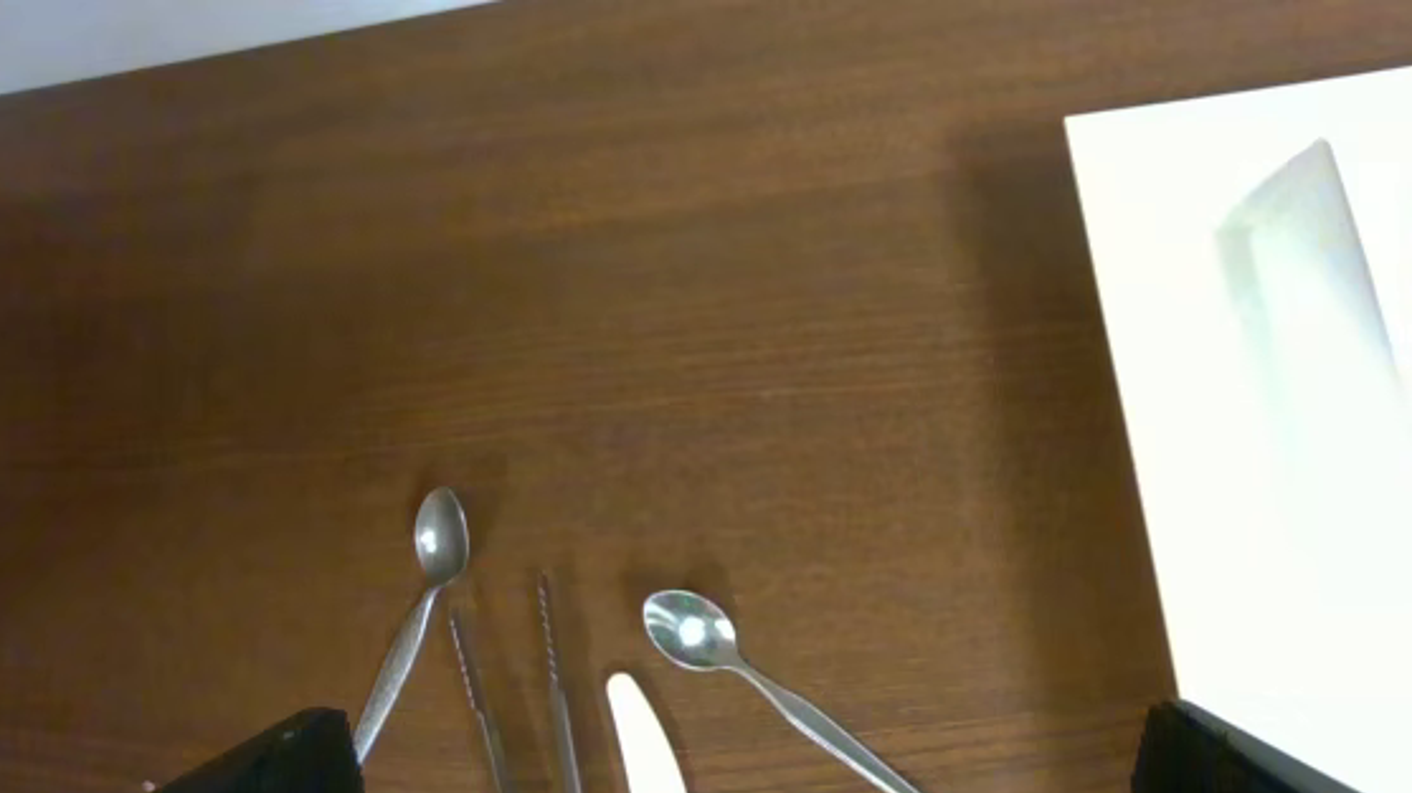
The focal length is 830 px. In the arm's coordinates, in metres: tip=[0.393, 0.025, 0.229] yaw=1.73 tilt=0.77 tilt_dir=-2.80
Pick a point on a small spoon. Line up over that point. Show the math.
Small spoon: at (789, 690)
Where the gripper would land: (854, 723)
Error right in the picture ≈ -0.025 m
Error up in the picture ≈ 0.012 m
Picture right, in the arm's axes = (cos(yaw), sin(yaw)) = (cos(1.73), sin(1.73)) = (-0.159, 0.987)
Picture up, in the arm's axes = (-sin(yaw), cos(yaw)) = (-0.987, -0.159)
Move = error right × picture right + error up × picture up = -0.025 × (-0.159, 0.987) + 0.012 × (-0.987, -0.159) = (-0.008, -0.027) m
New position = tip + move = (0.393, 0.025) + (-0.008, -0.027) = (0.385, -0.002) m
Length of the move = √((-0.008)² + (-0.027)²) = 0.028 m
Lined up already (within 0.02 m)? 0.028 ≥ 0.02, so no
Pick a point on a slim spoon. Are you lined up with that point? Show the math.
Slim spoon: at (424, 609)
Where the gripper would land: (854, 723)
Error right in the picture ≈ -0.185 m
Error up in the picture ≈ 0.045 m
Picture right, in the arm's axes = (cos(yaw), sin(yaw)) = (cos(1.73), sin(1.73)) = (-0.159, 0.987)
Picture up, in the arm's axes = (-sin(yaw), cos(yaw)) = (-0.987, -0.159)
Move = error right × picture right + error up × picture up = -0.185 × (-0.159, 0.987) + 0.045 × (-0.987, -0.159) = (-0.015, -0.190) m
New position = tip + move = (0.393, 0.025) + (-0.015, -0.190) = (0.378, -0.165) m
Length of the move = √((-0.015)² + (-0.190)²) = 0.191 m
Lined up (within 0.02 m)? 0.191 ≥ 0.02, so no
